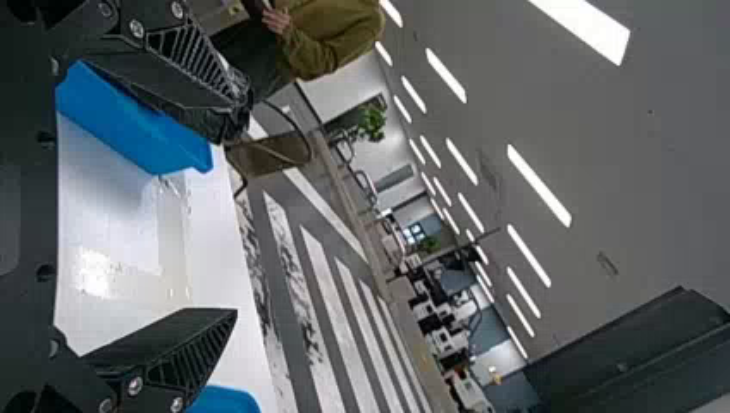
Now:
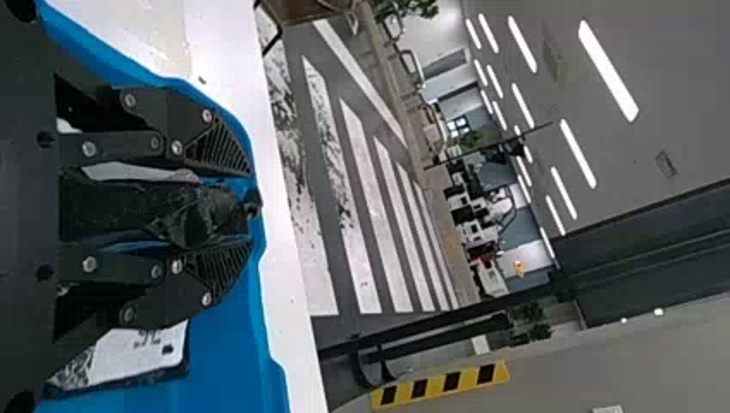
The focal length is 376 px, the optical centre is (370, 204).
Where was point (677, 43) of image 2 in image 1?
[588, 164]
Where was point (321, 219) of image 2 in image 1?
[288, 359]
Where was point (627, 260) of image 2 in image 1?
[598, 389]
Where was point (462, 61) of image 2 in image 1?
[410, 174]
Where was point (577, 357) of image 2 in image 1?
out of view
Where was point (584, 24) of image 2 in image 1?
[511, 148]
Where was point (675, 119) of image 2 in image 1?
[604, 224]
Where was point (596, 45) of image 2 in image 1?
[524, 164]
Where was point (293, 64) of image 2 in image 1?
[255, 202]
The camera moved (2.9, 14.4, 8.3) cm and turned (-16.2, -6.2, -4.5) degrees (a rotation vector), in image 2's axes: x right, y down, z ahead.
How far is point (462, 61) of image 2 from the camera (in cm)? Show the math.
Match in image 1: (410, 174)
Lens distortion: small
With the camera's turn undone = (410, 174) rotated by (16.2, 6.2, 4.5) degrees = (463, 65)
Shift in y = 65 − 61 = 4 px, too small to triangulate
Estimated depth ≈ 724.1 cm
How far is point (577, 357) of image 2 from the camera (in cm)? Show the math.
Match in image 1: out of view, so can't triangulate
Estimated depth ≈ 182.9 cm
